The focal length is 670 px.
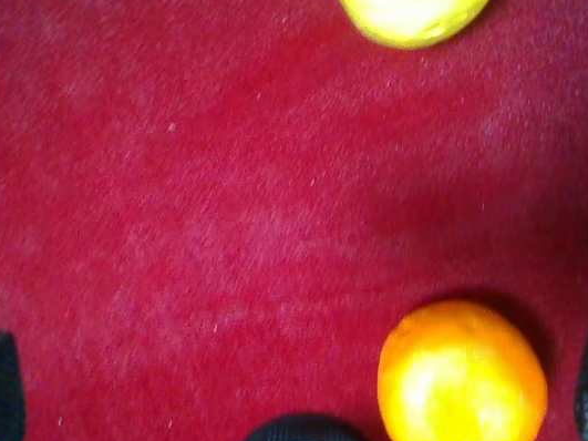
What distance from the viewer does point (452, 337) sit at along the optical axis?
0.29 meters

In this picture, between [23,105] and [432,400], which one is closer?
[432,400]

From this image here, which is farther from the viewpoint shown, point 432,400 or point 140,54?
point 140,54

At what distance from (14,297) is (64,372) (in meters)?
0.05

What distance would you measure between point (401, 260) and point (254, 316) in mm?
79

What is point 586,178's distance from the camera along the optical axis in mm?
331

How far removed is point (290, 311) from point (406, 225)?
7.3 centimetres

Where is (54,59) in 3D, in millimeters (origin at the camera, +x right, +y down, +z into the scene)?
(-117, -79, 327)

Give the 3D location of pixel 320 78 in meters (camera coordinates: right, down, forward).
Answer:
(0.013, -0.069, 0.325)

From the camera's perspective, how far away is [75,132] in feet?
1.09

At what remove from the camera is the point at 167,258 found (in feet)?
1.12

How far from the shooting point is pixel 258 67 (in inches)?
12.80

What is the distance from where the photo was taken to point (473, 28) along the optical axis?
12.64 inches

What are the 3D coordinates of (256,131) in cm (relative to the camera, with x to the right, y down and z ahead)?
(-1.9, -4.4, 33.0)

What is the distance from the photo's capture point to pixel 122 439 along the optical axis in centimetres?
35.6

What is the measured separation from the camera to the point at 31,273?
343 mm

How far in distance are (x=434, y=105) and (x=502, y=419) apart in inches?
5.69

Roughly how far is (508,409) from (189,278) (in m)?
0.16

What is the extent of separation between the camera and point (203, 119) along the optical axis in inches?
12.97

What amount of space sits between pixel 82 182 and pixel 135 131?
3.8 cm

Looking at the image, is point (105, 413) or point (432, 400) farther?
point (105, 413)
